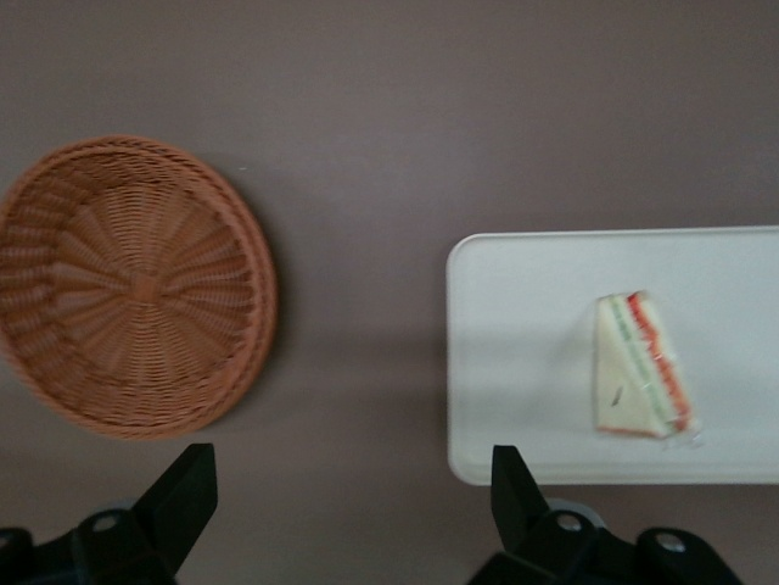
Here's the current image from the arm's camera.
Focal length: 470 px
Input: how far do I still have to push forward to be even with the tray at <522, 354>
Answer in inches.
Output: 12.6 in
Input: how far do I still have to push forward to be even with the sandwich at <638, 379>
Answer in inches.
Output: 11.6 in
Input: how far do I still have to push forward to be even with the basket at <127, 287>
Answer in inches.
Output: 13.2 in
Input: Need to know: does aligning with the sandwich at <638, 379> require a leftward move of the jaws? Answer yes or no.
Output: No
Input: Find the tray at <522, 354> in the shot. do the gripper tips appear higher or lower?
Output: Lower
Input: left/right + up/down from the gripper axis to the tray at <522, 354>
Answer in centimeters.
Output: Right: 14.9 cm, down: 5.9 cm
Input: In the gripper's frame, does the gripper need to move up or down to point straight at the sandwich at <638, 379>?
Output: Down
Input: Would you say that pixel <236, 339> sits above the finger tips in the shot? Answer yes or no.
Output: Yes
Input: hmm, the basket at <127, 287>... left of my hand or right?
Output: Left
